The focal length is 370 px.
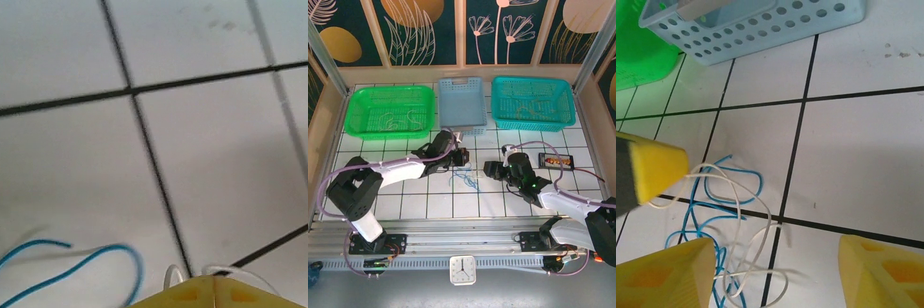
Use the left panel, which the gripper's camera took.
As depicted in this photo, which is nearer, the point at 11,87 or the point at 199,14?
the point at 11,87

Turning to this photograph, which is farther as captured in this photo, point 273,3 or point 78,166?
point 273,3

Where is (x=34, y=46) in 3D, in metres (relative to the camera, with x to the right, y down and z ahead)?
(-0.051, -0.046, 0.169)

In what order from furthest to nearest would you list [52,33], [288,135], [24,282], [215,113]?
[288,135] > [215,113] > [52,33] > [24,282]

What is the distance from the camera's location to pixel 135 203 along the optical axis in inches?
6.84

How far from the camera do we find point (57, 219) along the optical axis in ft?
0.520

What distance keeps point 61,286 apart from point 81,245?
0.058ft

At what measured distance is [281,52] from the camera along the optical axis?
23.5 centimetres

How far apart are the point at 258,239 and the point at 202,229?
3.6 cm

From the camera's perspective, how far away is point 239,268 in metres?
0.190

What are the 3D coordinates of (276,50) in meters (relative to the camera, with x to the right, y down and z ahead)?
(0.079, -0.067, 0.233)

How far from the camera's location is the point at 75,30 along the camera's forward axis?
0.585ft

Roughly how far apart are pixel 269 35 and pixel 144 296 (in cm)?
17.4

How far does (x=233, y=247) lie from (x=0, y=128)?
12.3 cm

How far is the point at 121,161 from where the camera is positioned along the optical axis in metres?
0.175

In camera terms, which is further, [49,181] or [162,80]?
[162,80]

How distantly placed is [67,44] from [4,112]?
1.66 inches

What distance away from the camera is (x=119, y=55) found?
0.608 feet

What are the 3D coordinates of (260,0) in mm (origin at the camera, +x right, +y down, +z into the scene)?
(69, -100, 236)

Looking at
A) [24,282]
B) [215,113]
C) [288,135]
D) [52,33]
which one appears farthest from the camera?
[288,135]

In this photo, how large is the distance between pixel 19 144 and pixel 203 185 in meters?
0.088

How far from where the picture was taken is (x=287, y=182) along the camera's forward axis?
8.50 inches

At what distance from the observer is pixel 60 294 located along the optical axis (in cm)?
15.3
